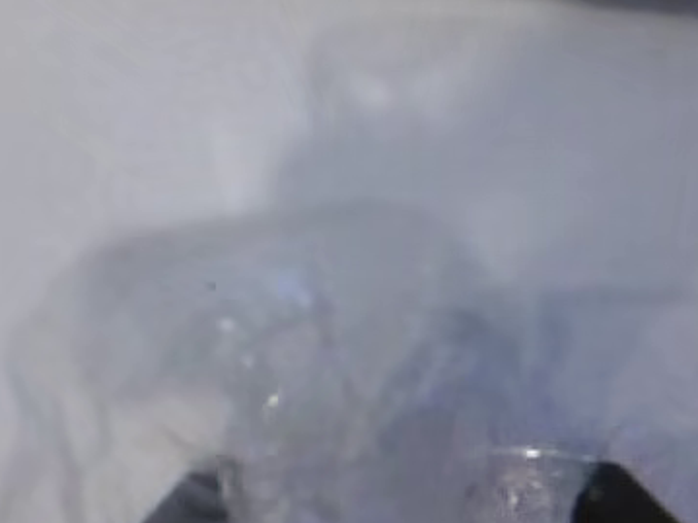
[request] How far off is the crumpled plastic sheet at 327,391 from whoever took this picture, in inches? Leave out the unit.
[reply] 5.1
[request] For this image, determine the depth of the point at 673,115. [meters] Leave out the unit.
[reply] 0.121
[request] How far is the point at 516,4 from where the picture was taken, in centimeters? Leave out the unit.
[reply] 12.2
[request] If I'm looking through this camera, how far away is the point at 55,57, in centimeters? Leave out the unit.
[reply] 13.2
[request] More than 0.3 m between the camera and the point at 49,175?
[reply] No
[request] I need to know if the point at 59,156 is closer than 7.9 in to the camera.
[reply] Yes
